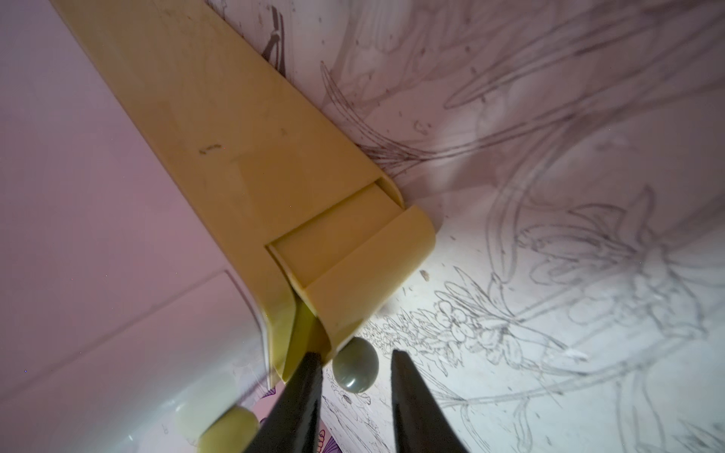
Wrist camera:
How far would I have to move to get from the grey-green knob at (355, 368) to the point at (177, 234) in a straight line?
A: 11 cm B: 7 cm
A
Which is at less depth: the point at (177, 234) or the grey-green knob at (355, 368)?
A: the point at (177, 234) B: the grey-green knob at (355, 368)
A
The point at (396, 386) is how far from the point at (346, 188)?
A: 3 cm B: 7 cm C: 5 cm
B
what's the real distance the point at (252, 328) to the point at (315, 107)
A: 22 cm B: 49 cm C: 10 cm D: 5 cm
C
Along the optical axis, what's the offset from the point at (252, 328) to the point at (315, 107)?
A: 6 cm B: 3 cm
A
